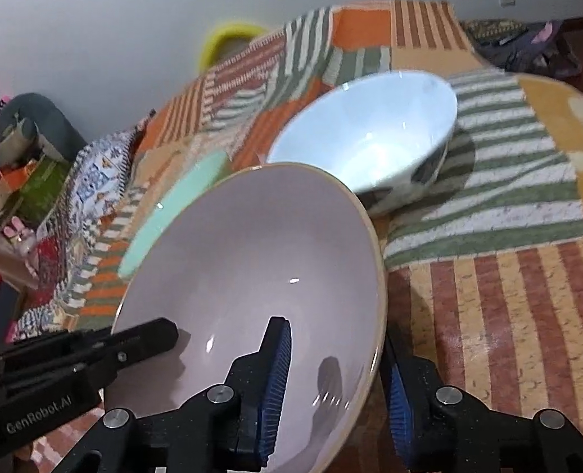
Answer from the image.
1. How far from the camera would you say the spot at pixel (548, 292) is?
14.1 cm.
2. Estimate the distance between the camera and the pink bowl at (256, 278).
19.4 cm.
3. does the spot at pixel (66, 281) exceed 100 cm in distance from the camera
Yes or no?
No.
4. For the spot at pixel (262, 249) and the spot at pixel (151, 53), whose distance to the camera is larger?
The spot at pixel (151, 53).
